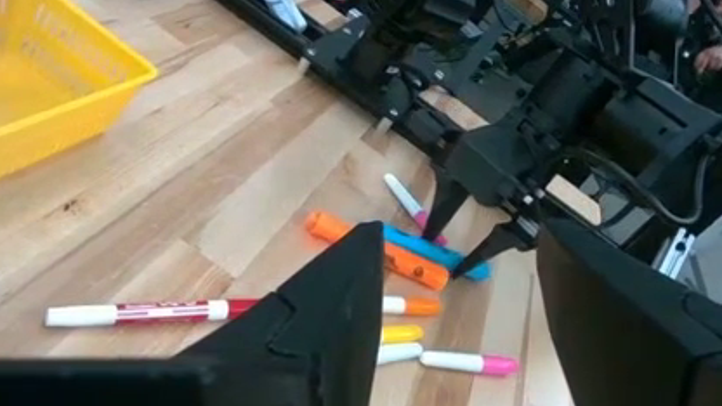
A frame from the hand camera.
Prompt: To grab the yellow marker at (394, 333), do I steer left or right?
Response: left

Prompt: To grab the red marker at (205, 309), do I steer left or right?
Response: left

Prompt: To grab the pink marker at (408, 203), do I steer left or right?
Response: left

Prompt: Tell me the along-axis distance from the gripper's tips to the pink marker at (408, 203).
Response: about 37.4cm

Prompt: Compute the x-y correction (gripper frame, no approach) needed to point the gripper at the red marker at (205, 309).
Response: left: 13.0cm, down: 13.8cm

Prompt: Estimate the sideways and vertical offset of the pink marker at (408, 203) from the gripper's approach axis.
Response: left: 1.7cm, down: 16.7cm

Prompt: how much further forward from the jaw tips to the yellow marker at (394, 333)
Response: about 22.2cm

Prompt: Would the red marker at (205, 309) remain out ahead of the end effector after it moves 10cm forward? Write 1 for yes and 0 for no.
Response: 1

